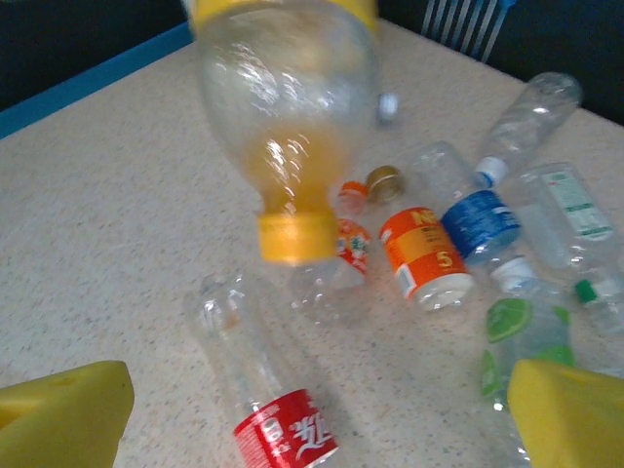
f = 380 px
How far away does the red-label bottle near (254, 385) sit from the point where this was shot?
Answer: 12.5 in
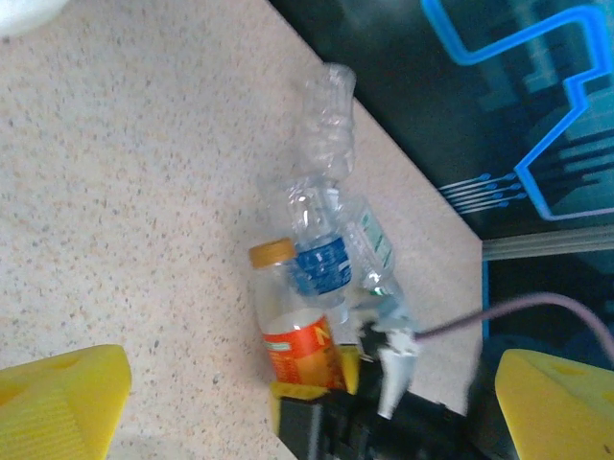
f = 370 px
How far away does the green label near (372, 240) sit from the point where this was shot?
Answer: 16.7 in
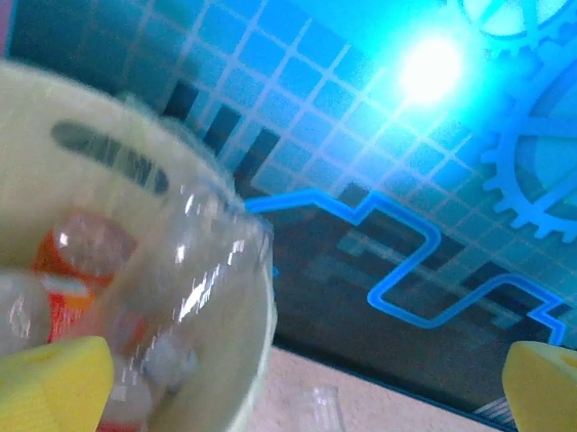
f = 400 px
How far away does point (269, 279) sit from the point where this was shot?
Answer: 9.5 in
